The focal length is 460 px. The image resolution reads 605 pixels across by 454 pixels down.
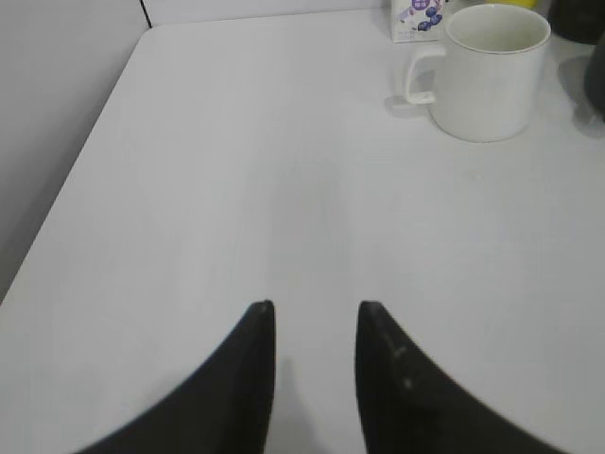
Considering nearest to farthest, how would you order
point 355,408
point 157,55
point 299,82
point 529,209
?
point 355,408 < point 529,209 < point 299,82 < point 157,55

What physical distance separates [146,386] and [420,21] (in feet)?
1.49

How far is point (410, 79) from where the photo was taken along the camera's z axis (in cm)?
42.6

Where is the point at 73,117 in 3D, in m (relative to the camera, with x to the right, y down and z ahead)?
(-0.241, -0.098, 0.492)

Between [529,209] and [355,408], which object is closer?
[355,408]

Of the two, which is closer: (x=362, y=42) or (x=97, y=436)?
(x=97, y=436)

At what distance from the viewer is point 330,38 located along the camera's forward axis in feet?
1.86

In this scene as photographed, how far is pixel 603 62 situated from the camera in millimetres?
404

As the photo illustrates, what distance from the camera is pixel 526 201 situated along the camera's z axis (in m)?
0.36

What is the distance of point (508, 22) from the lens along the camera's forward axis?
15.60 inches

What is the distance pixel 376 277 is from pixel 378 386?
24.5cm

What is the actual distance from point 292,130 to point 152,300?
0.21 metres

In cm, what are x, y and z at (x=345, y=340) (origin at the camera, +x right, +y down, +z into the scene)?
(2.8, 8.4, 30.2)

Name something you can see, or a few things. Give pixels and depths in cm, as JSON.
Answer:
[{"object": "cup", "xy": [487, 71], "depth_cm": 35.9}]

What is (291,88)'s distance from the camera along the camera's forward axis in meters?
0.50

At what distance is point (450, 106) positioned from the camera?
1.327 ft

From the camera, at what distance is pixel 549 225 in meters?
0.35

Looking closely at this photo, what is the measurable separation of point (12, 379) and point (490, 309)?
1.037ft
